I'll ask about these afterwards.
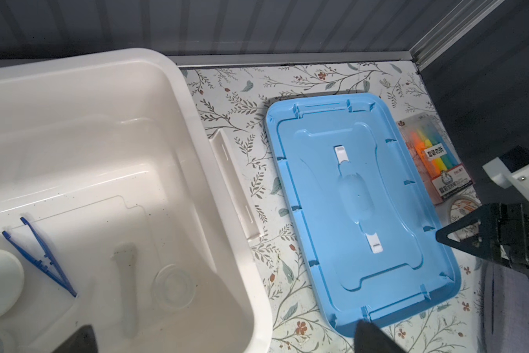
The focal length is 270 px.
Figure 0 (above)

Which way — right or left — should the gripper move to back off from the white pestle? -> right
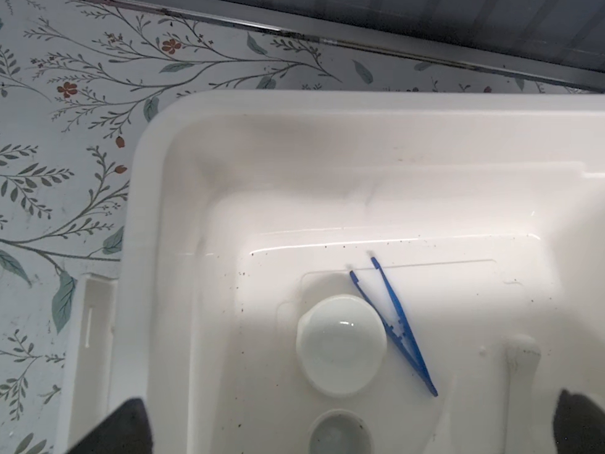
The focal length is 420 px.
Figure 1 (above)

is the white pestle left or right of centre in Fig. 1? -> right
